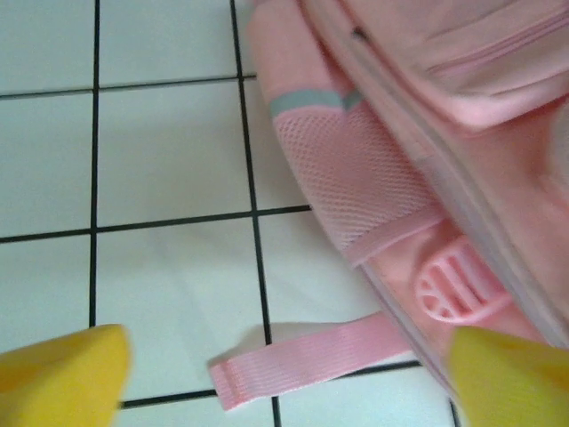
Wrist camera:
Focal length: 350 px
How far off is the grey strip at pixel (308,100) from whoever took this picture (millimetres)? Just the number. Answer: 187
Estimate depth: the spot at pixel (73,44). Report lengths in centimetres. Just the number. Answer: 24.9
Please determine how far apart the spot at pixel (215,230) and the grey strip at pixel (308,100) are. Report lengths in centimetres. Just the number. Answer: 9.4
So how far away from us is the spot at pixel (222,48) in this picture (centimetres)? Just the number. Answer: 25.3
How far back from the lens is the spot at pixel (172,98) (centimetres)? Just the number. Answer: 24.1
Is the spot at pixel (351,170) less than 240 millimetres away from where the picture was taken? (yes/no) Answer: yes
